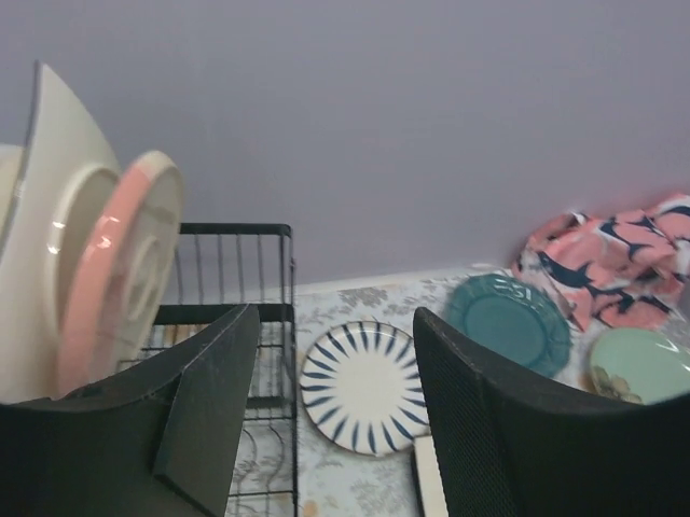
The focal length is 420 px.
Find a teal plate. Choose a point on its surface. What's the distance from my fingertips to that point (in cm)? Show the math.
Where the fingertips would meet: at (332, 313), depth ≈ 14.9 cm
Teal plate: at (499, 311), depth ≈ 70.7 cm
Ahead = object depth − fingertip depth = 70.7 − 14.9 = 55.8 cm
Right of the fingertips ≈ 27.5 cm
Down from the fingertips ≈ 6.5 cm
Distance = √(ahead² + right² + down²) = √(55.8² + 27.5² + 6.5²) = 62.5 cm
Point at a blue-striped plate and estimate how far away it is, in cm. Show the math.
Position in the image: (362, 397)
Edge pixels: (348, 324), (374, 455)
Apparent span = √((374 − 348)² + (455 − 324)²) = 134 px
Actual span ≈ 19.4 cm
Distance = focal length × actual span / apparent span = 420 × 19.4 / 134 = 60.8 cm
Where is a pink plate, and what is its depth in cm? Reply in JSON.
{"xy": [121, 277], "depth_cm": 29.0}
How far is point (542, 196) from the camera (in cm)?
69.3
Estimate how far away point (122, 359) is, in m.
0.349
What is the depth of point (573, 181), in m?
0.679
